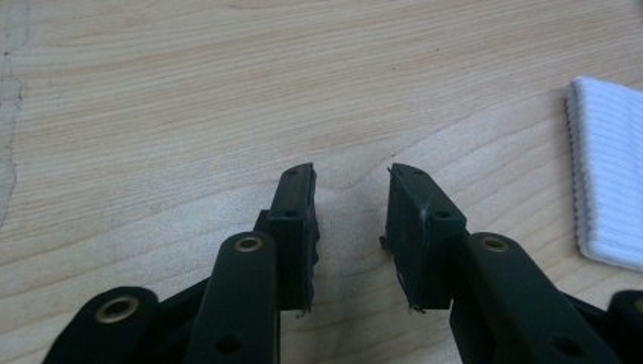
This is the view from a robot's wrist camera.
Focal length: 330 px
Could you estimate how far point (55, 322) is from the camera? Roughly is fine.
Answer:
0.10 meters
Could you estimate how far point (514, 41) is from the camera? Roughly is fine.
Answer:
0.15 meters
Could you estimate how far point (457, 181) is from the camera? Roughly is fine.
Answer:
0.12 meters
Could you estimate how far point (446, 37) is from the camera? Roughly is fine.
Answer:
0.15 meters
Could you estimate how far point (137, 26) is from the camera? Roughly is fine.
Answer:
0.16 meters
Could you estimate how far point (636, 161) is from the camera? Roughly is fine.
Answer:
0.11 meters
